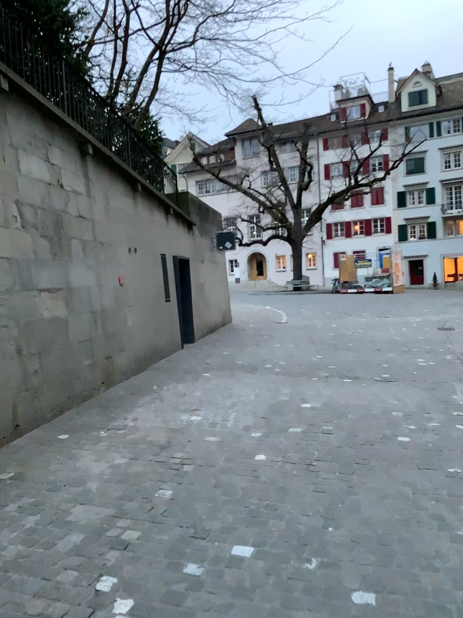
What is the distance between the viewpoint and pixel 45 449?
412cm

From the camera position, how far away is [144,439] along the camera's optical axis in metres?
4.28

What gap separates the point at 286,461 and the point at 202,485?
2.37 feet

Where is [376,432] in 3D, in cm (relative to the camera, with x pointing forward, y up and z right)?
(437, -110, 124)

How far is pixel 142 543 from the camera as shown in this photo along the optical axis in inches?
103

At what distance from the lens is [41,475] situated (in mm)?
3566

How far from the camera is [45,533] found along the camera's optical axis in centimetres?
274

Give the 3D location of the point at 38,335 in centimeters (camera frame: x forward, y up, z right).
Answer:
(498, -32, -185)

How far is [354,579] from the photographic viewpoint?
2.27 meters

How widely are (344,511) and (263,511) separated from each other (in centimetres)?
46

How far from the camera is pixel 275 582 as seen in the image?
2256mm

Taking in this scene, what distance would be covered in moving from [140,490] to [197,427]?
139 centimetres

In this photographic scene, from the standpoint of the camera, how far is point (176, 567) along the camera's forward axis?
238 cm

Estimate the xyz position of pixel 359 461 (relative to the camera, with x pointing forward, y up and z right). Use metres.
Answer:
(3.71, -1.14, 0.93)

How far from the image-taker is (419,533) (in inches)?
104

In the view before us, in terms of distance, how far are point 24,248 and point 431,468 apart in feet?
13.0
